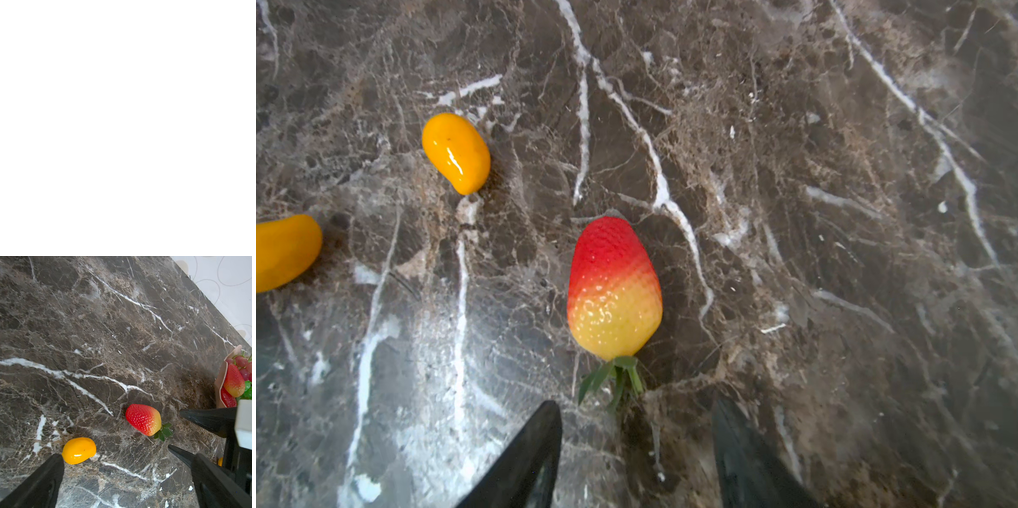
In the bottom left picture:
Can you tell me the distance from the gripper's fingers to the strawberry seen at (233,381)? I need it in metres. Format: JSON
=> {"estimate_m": 0.269}
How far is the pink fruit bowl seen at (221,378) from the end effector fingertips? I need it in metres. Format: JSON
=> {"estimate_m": 0.279}
